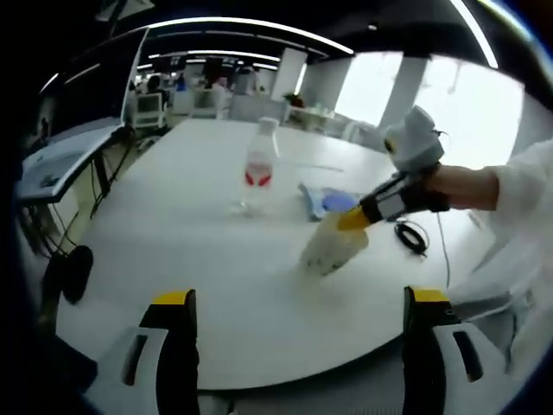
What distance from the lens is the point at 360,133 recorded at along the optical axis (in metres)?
2.82

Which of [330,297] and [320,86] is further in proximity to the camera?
[320,86]

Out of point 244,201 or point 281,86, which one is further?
point 281,86

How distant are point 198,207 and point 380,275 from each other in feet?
1.22

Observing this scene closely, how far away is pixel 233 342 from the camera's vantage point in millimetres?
161

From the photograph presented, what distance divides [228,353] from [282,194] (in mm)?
354

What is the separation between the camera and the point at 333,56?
372.1cm

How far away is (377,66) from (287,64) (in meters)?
2.87

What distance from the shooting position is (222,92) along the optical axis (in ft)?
6.32

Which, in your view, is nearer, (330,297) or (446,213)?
(330,297)

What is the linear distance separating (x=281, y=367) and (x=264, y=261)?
15.7 cm

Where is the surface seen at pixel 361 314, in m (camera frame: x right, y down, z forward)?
(0.100, 0.151, 0.230)

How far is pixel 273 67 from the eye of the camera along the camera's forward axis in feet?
14.10

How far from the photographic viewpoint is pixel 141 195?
11.64 inches

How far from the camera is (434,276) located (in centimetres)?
32.9

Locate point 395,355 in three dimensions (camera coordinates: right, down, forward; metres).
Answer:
(0.147, 0.207, 0.174)

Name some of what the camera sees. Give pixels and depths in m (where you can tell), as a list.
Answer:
- pale translucent plastic cup (333, 249): 0.221 m
- white table (216, 285): 0.215 m
- black cable (413, 235)
- wipes packet (324, 201): 0.439 m
- clear water bottle (259, 169)

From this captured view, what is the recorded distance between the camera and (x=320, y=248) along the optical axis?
234mm
